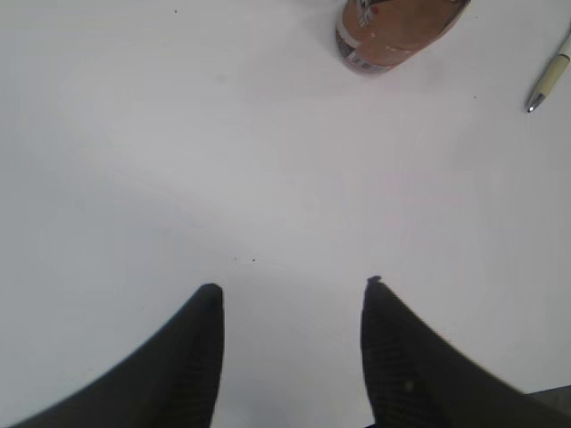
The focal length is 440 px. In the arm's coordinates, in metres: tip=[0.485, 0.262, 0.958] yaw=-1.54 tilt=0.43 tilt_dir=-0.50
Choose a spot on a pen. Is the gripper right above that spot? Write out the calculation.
Pen: at (556, 69)
Going straight down, the gripper lands at: (230, 244)
Error right in the picture ≈ 0.257 m
Error up in the picture ≈ 0.135 m
Picture right, in the arm's axes = (cos(yaw), sin(yaw)) = (cos(-1.54), sin(-1.54)) = (0.031, -1.000)
Picture up, in the arm's axes = (-sin(yaw), cos(yaw)) = (1.000, 0.031)
Move = error right * picture right + error up * picture up = 0.257 * (0.031, -1.000) + 0.135 * (1.000, 0.031) = (0.143, -0.253) m
Target = tip + move = (0.485, 0.262) + (0.143, -0.253) = (0.628, 0.009) m
Length of the move = sqrt(0.143^2 + (-0.253)^2) = 0.291 m
Lined up (within 0.02 m)? 0.291 >= 0.02, so no
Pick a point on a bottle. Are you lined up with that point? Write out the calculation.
Bottle: at (379, 33)
Going straight down, the gripper lands at: (230, 244)
Error right in the picture ≈ 0.082 m
Error up in the picture ≈ 0.130 m
Picture right, in the arm's axes = (cos(yaw), sin(yaw)) = (cos(-1.54), sin(-1.54)) = (0.031, -1.000)
Picture up, in the arm's axes = (-sin(yaw), cos(yaw)) = (1.000, 0.031)
Move = error right * picture right + error up * picture up = 0.082 * (0.031, -1.000) + 0.130 * (1.000, 0.031) = (0.133, -0.078) m
Target = tip + move = (0.485, 0.262) + (0.133, -0.078) = (0.618, 0.184) m
Length of the move = sqrt(0.133^2 + (-0.078)^2) = 0.154 m
Lined up (within 0.02 m)? 0.154 >= 0.02, so no
